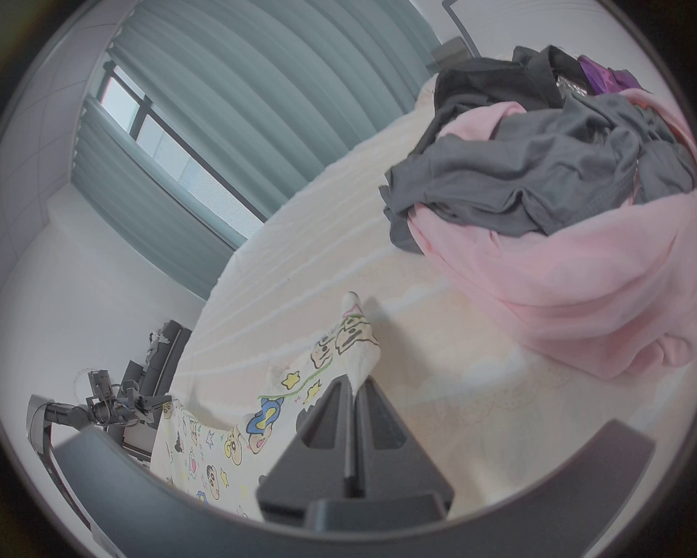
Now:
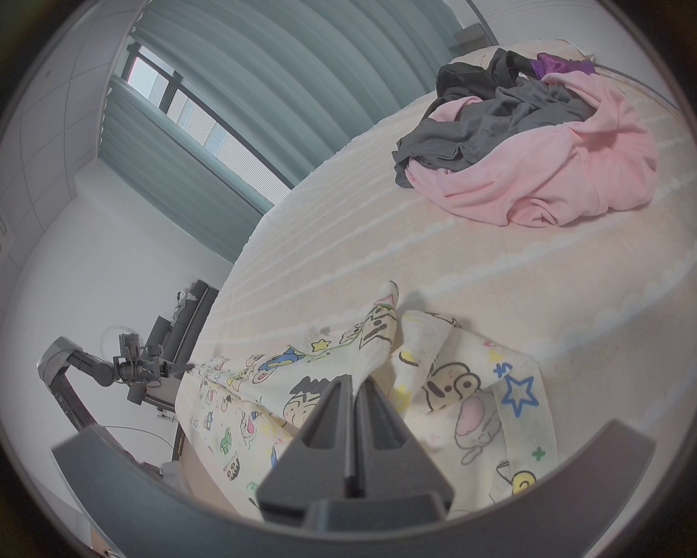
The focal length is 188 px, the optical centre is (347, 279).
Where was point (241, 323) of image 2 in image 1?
[198, 415]
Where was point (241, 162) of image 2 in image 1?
[212, 194]
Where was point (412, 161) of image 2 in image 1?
[422, 211]
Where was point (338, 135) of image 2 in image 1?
[313, 164]
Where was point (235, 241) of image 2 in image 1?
[209, 278]
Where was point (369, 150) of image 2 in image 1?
[346, 182]
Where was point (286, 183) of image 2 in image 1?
[259, 216]
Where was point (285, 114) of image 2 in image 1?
[256, 142]
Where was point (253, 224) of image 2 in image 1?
[226, 258]
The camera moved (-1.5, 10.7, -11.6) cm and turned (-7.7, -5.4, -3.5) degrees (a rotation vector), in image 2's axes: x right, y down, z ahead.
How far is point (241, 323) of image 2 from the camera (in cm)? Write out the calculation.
In image 1: (198, 415)
Lens distortion: too large to triangulate
Estimated depth: about 44.6 cm
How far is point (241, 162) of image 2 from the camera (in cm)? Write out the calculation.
In image 1: (212, 194)
Lens distortion: too large to triangulate
Estimated depth: about 145.5 cm
